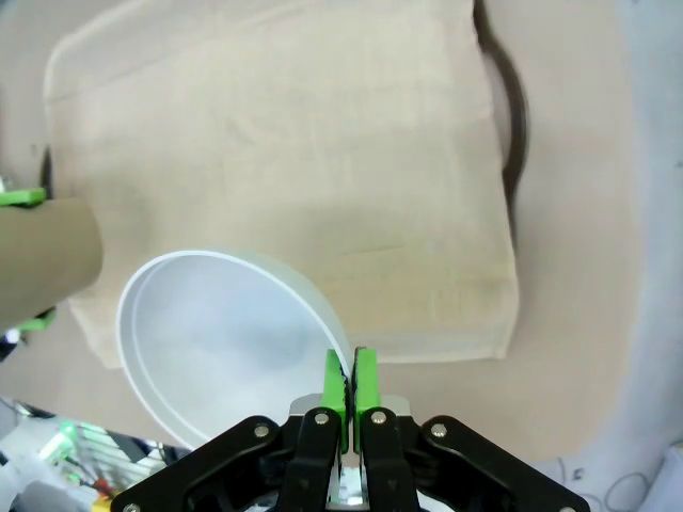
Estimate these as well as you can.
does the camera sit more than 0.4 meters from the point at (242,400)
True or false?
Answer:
false
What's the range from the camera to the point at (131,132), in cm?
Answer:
32.1 centimeters
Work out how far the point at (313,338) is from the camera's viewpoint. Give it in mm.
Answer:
166 millimeters
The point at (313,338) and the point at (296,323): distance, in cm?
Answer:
1.0 centimeters
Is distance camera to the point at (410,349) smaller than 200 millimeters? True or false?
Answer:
false
